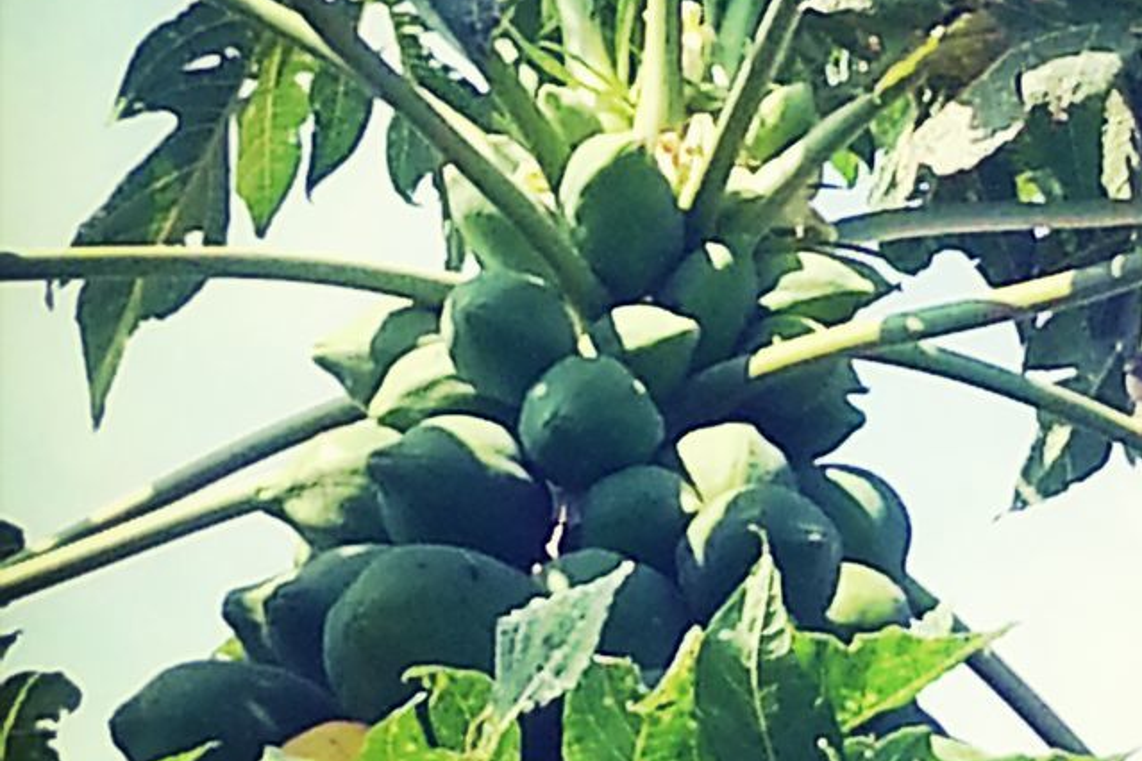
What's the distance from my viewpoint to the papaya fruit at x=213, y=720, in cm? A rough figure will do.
around 232 centimeters
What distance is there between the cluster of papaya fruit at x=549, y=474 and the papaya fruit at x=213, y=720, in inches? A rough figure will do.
around 11 inches
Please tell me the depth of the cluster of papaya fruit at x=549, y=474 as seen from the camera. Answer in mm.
around 2444 millimeters
